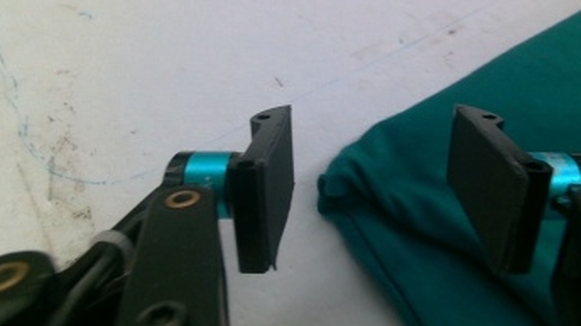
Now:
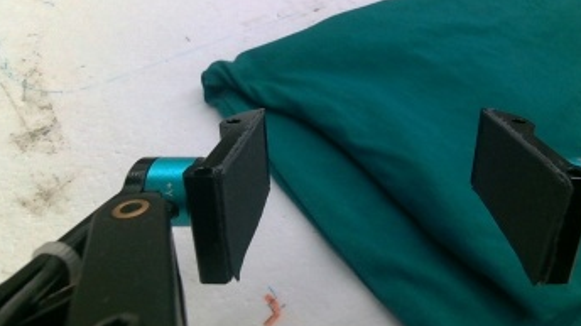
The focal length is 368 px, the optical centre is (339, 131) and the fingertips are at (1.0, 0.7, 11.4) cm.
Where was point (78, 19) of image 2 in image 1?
[125, 43]
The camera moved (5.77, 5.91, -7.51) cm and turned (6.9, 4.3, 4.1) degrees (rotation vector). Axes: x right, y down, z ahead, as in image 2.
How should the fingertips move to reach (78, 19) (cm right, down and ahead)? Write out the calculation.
Match in image 1: (125, 43)
Lens distortion: small
With the camera's turn undone = (125, 43) rotated by (-6.9, -4.3, -4.1) degrees = (86, 102)
Parallax in y = 102 - 19 = 83 px
Pixels from centre = 102 - 131 = -29 px
Depth = (focal length * move down - pixels from centre * move ahead) / parallax = (368 * 5.91 - (-29) * (-7.51)) / 83 = (2174.88 - 217.79) / 83 = 1957.09 / 83 = 23.6 cm
Right of the camera: about -17.0 cm
Down from the camera: about -7.3 cm
Offset = (right, down, depth) - fingertips = (-17.0, -7.3, 23.6) - (1.0, 0.7, 11.4) = (-18.0, -8.0, 12.2) cm
Between the fingers? no
